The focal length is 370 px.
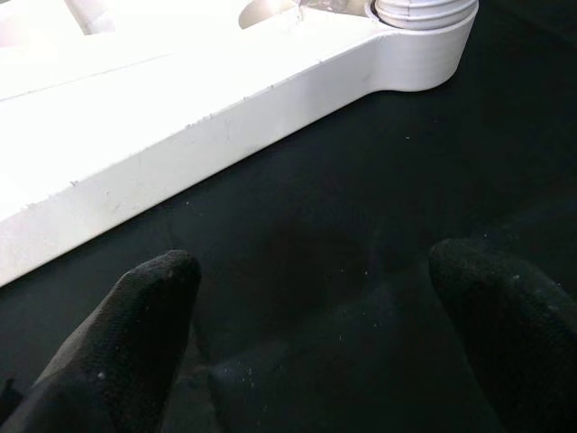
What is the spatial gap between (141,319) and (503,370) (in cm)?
7.0

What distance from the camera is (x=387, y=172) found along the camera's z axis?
196mm

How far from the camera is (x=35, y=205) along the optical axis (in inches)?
6.37

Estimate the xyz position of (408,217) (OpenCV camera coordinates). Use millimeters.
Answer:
(55, 0, 177)

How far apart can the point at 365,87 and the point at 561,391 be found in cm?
18.5

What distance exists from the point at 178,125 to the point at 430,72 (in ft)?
0.46

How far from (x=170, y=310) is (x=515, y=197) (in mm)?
167

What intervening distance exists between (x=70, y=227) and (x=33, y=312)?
0.04m

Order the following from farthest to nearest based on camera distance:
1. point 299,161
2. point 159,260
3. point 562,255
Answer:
point 299,161 > point 562,255 > point 159,260

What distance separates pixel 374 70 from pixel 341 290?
125 mm

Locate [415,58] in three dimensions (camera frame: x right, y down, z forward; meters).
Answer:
(0.065, -0.086, 0.197)

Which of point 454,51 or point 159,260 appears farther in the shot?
point 454,51

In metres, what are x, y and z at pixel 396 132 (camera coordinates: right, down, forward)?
(0.059, -0.050, 0.214)

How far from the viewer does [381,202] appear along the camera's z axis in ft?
0.60

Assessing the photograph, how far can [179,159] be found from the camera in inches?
7.20

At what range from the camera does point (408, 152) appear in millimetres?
203

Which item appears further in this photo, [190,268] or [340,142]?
[340,142]

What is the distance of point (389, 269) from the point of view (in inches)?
6.43

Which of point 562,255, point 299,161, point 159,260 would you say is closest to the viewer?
point 159,260

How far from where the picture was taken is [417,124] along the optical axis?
215 millimetres

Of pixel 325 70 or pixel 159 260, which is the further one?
pixel 325 70

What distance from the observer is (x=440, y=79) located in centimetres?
21.3

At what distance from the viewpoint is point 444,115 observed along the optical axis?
21.7 cm
